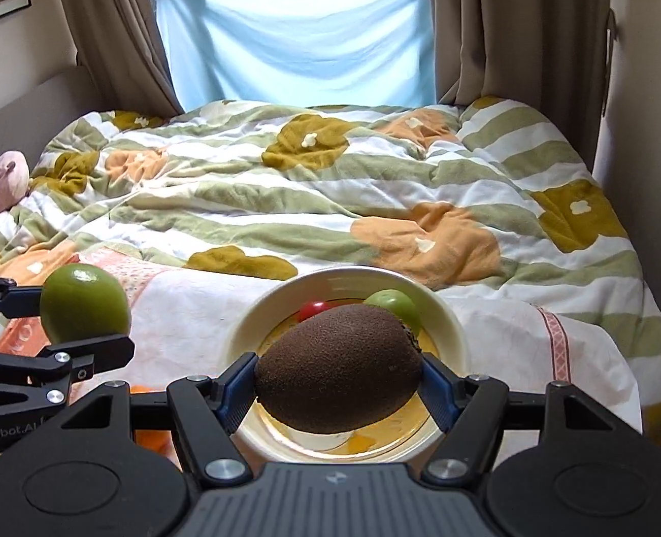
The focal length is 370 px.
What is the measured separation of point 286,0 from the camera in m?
1.18

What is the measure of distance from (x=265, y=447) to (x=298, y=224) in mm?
554

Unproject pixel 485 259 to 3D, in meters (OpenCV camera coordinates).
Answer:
(0.272, -0.017, 0.627)

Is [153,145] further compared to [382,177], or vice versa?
[153,145]

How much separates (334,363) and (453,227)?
628 mm

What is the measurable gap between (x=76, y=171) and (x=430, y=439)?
1269mm

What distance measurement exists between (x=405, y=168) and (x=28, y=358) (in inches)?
30.96

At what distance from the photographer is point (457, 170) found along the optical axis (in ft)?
2.56

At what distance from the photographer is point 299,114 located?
1.06 meters

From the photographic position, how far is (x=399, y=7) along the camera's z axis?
1.12 metres

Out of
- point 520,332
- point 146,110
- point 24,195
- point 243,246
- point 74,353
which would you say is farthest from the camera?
point 146,110

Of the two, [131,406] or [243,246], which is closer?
[131,406]

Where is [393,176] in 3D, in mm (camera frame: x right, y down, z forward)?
(135, -198, 793)

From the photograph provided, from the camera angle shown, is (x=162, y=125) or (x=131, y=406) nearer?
(x=131, y=406)

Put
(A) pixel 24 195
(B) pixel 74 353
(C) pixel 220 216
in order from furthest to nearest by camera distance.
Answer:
(A) pixel 24 195, (C) pixel 220 216, (B) pixel 74 353

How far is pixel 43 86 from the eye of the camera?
1.08 metres

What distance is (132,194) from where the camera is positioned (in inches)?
37.90

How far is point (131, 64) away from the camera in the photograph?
4.167 ft

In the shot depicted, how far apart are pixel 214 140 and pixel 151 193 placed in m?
0.30

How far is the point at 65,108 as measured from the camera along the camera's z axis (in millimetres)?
1199

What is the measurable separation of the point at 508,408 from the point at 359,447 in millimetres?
198

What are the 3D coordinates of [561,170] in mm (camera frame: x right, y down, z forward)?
(559, -239, 775)

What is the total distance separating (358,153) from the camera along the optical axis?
85.0 centimetres
